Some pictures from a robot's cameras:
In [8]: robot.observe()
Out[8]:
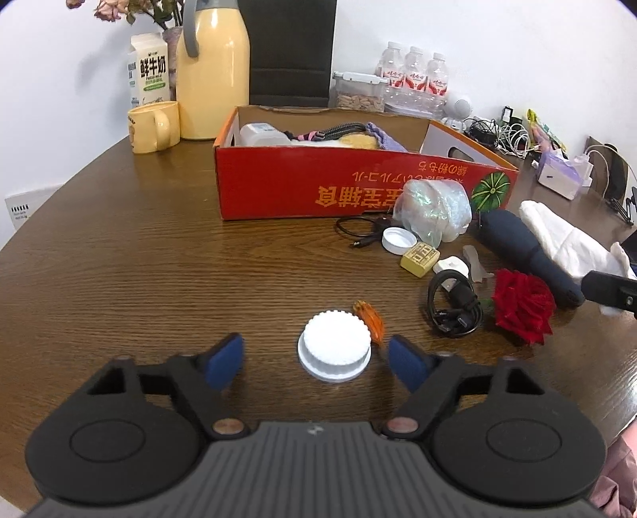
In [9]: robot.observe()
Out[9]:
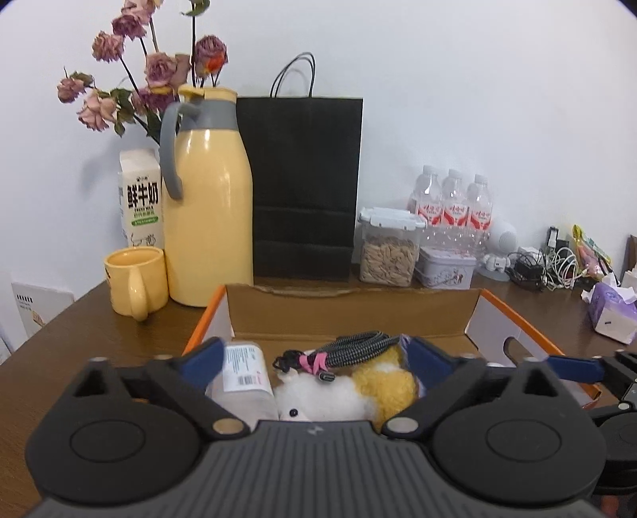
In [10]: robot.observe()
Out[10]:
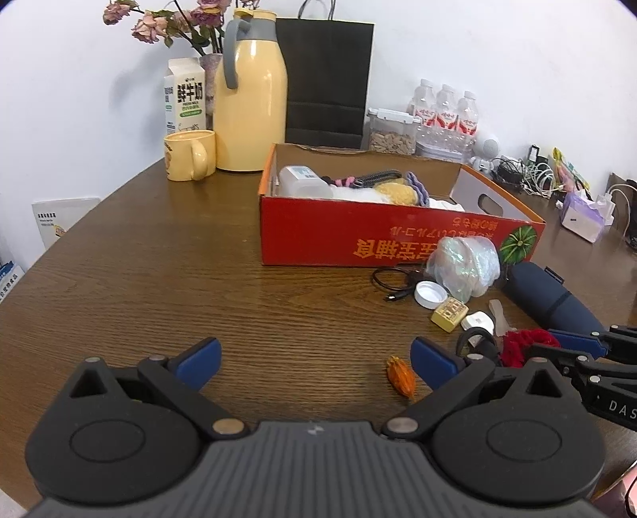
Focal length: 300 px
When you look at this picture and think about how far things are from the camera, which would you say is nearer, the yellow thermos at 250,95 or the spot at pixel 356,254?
spot at pixel 356,254
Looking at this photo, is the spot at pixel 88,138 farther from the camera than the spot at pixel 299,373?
yes
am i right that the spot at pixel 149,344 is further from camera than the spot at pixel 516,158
no
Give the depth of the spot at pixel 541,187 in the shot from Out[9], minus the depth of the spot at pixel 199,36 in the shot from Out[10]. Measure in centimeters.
13
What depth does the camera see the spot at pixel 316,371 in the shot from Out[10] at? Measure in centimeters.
19
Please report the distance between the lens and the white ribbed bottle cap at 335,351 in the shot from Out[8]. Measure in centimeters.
15
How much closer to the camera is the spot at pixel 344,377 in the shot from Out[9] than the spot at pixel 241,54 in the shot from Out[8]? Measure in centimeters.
20
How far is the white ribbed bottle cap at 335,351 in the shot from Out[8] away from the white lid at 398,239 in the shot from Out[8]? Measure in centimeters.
13
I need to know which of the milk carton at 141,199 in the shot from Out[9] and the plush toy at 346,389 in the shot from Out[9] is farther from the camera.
milk carton
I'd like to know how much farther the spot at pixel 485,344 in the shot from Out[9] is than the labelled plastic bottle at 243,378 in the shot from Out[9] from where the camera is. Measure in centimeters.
14
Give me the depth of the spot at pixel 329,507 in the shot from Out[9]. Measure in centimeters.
4
